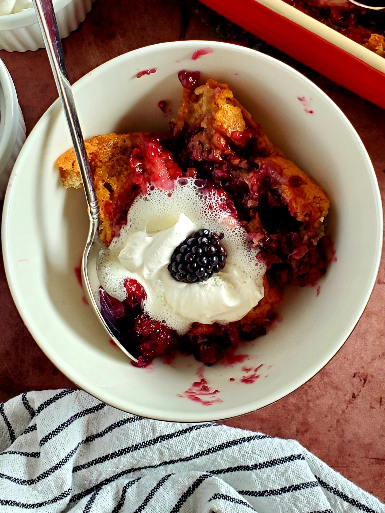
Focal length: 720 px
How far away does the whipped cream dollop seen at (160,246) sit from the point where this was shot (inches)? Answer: About 11.1 inches.
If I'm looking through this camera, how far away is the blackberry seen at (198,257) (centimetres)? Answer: About 27.5 centimetres.
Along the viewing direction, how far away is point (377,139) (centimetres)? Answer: About 31.7 centimetres.
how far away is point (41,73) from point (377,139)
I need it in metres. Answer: About 0.153 metres.
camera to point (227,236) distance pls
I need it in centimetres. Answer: About 28.9 centimetres.
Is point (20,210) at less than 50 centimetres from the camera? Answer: Yes.
